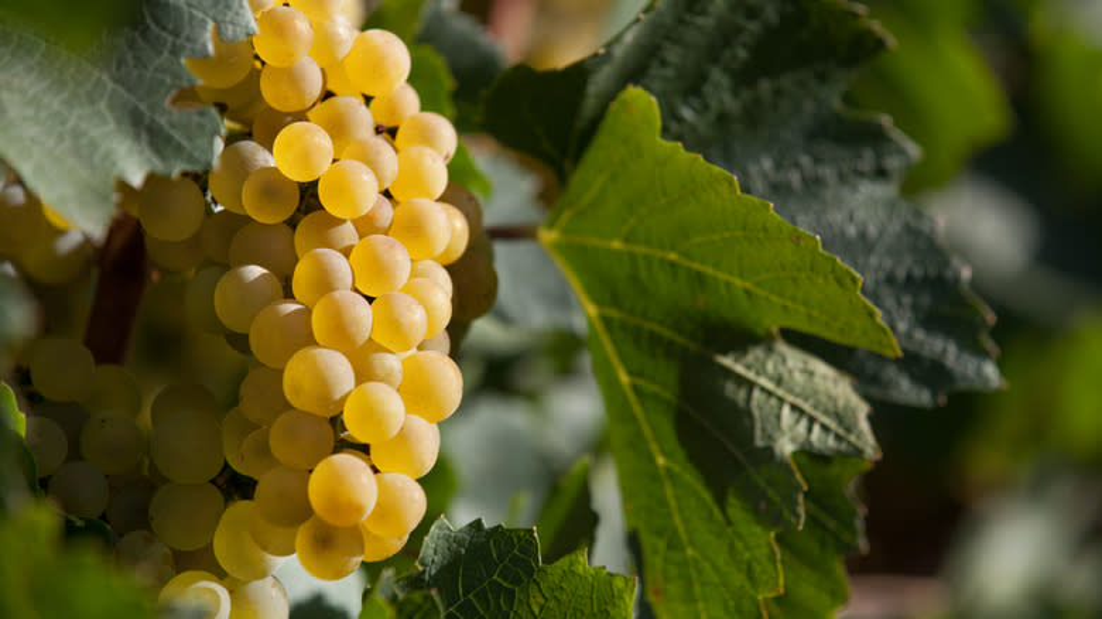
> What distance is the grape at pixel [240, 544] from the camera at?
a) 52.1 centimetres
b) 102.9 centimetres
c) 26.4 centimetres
c
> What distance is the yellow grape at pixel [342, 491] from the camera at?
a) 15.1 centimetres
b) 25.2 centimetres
b
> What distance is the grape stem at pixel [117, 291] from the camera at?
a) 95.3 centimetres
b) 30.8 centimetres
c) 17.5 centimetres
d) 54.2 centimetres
b
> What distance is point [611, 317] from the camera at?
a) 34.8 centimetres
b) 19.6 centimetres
a
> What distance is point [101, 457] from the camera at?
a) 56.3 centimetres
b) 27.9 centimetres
b
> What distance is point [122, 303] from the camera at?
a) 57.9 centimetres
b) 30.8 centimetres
b
